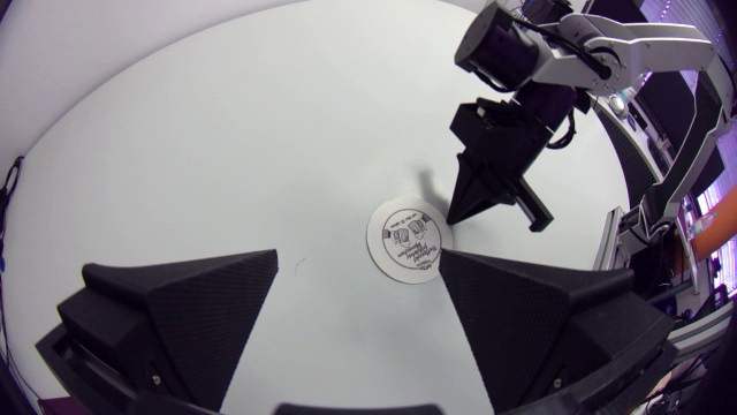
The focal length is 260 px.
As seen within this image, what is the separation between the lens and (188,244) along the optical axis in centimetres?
23.8

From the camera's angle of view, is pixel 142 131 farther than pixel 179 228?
Yes

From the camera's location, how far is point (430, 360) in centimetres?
21.7

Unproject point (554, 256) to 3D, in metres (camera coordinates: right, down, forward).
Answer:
(0.293, 0.102, 0.295)

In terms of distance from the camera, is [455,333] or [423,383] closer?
[423,383]

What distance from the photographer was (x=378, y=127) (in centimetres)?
35.4

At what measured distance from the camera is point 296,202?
28.3 cm

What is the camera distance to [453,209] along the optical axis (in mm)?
282

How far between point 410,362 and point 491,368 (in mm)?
190

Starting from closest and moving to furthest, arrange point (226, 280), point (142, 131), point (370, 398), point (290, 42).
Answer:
point (226, 280) → point (370, 398) → point (142, 131) → point (290, 42)

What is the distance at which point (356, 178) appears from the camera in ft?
1.014

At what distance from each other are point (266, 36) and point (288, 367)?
1.796 feet

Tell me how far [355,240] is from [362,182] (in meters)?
0.071

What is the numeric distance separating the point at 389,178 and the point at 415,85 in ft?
0.660

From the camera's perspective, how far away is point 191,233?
244 mm

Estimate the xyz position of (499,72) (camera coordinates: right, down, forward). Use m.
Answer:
(0.116, -0.093, 0.174)

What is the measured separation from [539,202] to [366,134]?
23.0 cm

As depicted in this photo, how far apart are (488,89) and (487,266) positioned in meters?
0.507

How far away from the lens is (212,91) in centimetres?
35.0

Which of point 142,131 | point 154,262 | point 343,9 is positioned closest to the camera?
point 154,262

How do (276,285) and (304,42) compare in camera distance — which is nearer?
(276,285)

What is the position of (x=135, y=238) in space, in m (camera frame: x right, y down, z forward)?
(-0.264, 0.060, 0.225)

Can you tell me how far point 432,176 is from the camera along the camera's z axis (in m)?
0.327
